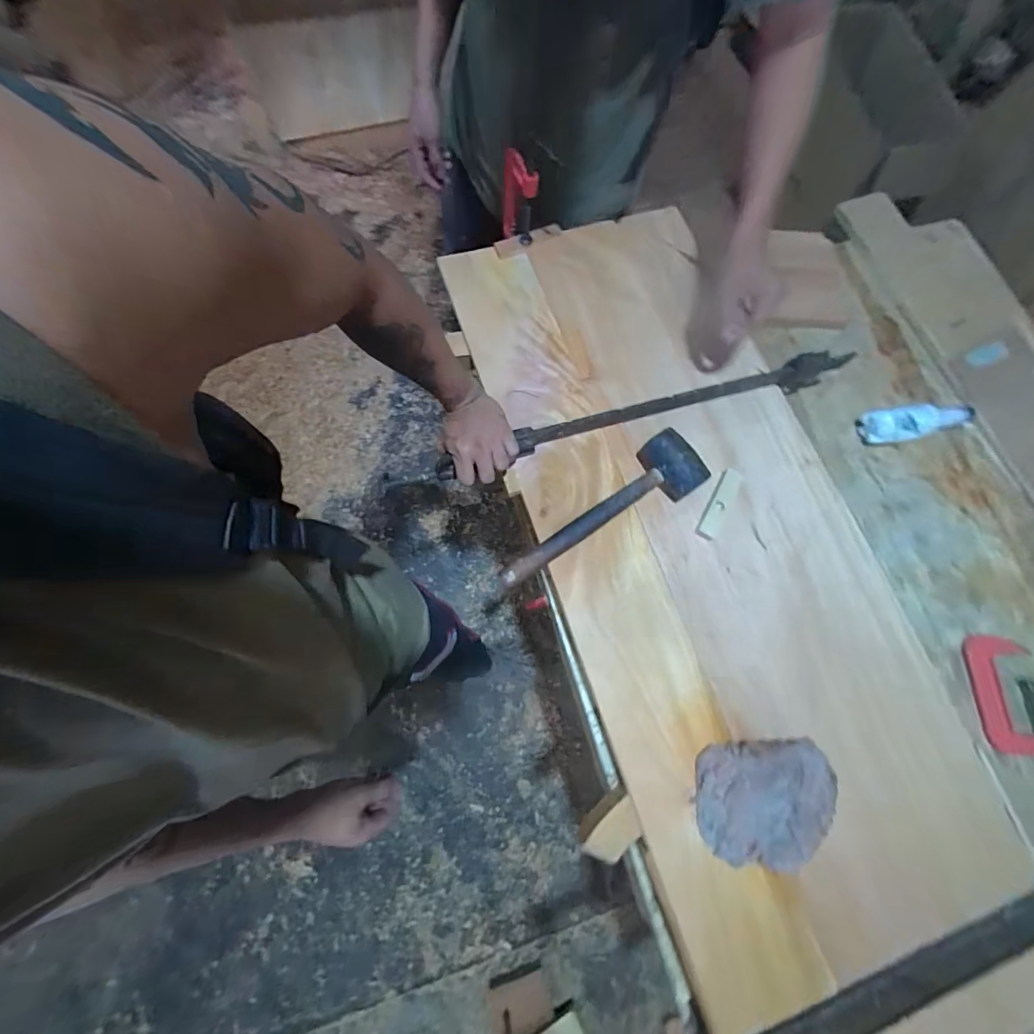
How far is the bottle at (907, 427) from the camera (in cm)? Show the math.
Endpoints: (856, 432), (974, 414)
True span ≈ 20.7 cm
Apparent span = √((974 - 856)² + (432 - 414)²) = 119 px
Focal length ≈ 440 px
Depth = focal length × true span / apparent span = 440 × 20.7 / 119 = 76.5 cm
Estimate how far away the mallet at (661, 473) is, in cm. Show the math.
Endpoints: (500, 586), (694, 450)
True span ≈ 34.1 cm
Apparent span = √((694 - 500)² + (586 - 450)²) = 237 px
Depth = focal length × true span / apparent span = 440 × 34.1 / 237 = 63.3 cm
